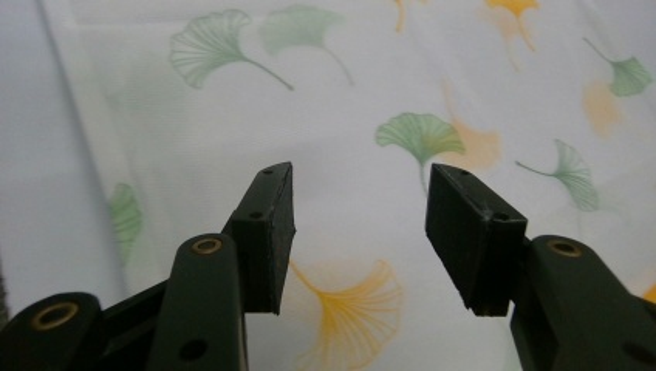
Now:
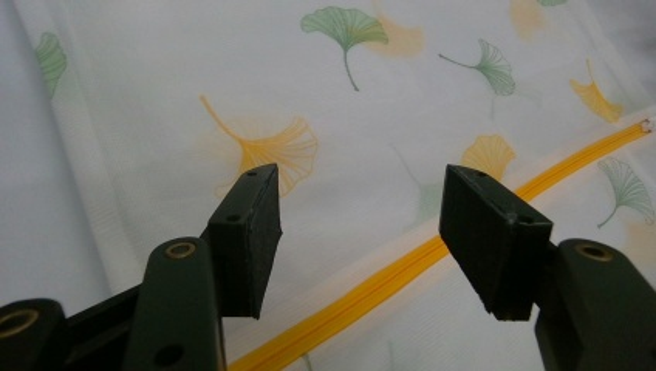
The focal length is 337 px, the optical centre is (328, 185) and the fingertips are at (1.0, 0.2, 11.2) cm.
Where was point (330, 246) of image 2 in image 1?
out of view
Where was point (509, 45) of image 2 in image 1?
[584, 144]
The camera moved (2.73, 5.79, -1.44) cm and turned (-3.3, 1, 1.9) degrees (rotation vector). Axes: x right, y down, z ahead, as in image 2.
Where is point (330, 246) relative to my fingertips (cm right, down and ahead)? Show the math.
In image 1: out of view, so can't triangulate
Estimated depth ≈ 16.8 cm
Right of the camera = (x − centre x) × depth ÷ focal length = (330 − 328) × 16.8 ÷ 337 = 0.1 cm
Down from the camera = (y − centre y) × depth ÷ focal length = (246 − 185) × 16.8 ÷ 337 = 3.0 cm
Offset = (right, down, depth) − fingertips = (0.1, 3.0, 16.8) − (1.0, 0.2, 11.2) = (-0.9, 2.8, 5.6) cm
Between the fingers? no
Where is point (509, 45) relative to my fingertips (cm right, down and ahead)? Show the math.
In image 1: (584, 144)
Lens distortion: small
Corrected for the turn = (584, 144) rotated by (3.3, -1, -1.9) degrees = (575, 116)
Disparity in y = 116 − 45 = 71 px
Pixels from centre = 116 − 185 = -69 px
Depth = (focal length × move down − pixels from centre × move ahead) ÷ disparity = (337 × 5.79 − (-69) × (-1.44)) ÷ 71 = (1951.23 − 99.36) ÷ 71 = 1851.87 ÷ 71 = 26.1 cm
Right of the camera ≈ 14.2 cm
Down from the camera ≈ -11.0 cm
Offset = (right, down, depth) − fingertips = (14.2, -11.0, 26.1) − (1.0, 0.2, 11.2) = (13.2, -11.2, 14.9) cm
Between the fingers? no
